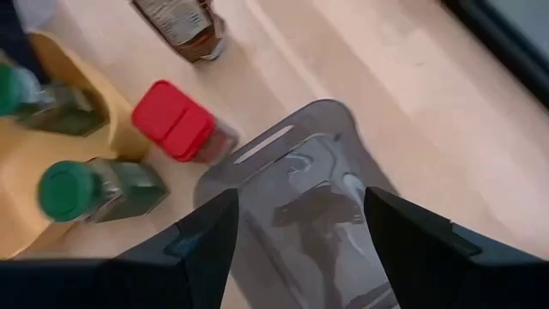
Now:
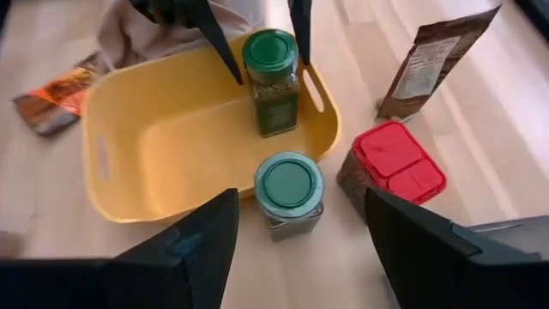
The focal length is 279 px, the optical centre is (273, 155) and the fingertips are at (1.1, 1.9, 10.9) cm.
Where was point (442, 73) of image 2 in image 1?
[201, 2]
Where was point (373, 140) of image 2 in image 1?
[144, 110]
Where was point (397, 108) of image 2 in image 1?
[195, 50]
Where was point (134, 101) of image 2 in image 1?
out of view
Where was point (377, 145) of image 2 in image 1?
[148, 113]
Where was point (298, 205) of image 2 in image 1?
[74, 206]
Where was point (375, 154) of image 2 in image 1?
[148, 123]
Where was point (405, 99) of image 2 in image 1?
[189, 41]
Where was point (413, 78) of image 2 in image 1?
[175, 22]
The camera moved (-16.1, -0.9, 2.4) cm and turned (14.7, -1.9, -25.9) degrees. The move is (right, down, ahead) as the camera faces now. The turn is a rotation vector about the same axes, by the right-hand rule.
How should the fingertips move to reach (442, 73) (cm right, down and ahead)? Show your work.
In image 1: (201, 2)
Lens distortion: small
Without the rotation = (201, 2) rotated by (-14.7, 1.9, 25.9) degrees = (269, 72)
Disparity in x = 269 − 442 = -173 px
Pixels from centre = 269 − 273 = -4 px
Depth = (focal length × move right − pixels from centre × move ahead) / disparity = (279 × (-16.1) − (-4) × 2.4) / (-173) = (-4491.9 − (-9.6)) / (-173) = -4482.3 / (-173) = 25.9 cm
Right of the camera ≈ 15.9 cm
Down from the camera ≈ -7.7 cm
Offset = (right, down, depth) − fingertips = (15.9, -7.7, 25.9) − (1.1, 1.9, 10.9) = (14.8, -9.6, 15.0) cm
Between the fingers? no
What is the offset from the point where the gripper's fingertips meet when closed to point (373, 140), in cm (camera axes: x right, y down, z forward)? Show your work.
In image 1: (144, 110)
Lens distortion: small
Without the rotation = (144, 110) rotated by (-14.7, 1.9, 25.9) degrees = (174, 132)
Disparity in x = 174 − 373 = -199 px
Pixels from centre = 174 − 273 = -99 px
Depth = (focal length × move right − pixels from centre × move ahead) / disparity = (279 × (-16.1) − (-99) × 2.4) / (-199) = (-4491.9 − (-237.6)) / (-199) = -4254.3 / (-199) = 21.4 cm
Right of the camera = (x − centre x) × depth / focal length = (373 − 273) × 21.4 / 279 = 7.7 cm
Down from the camera = (y − centre y) × depth / focal length = (140 − 155) × 21.4 / 279 = -1.2 cm
Offset = (right, down, depth) − fingertips = (7.7, -1.2, 21.4) − (1.1, 1.9, 10.9) = (6.6, -3.1, 10.5) cm
Between the fingers? no
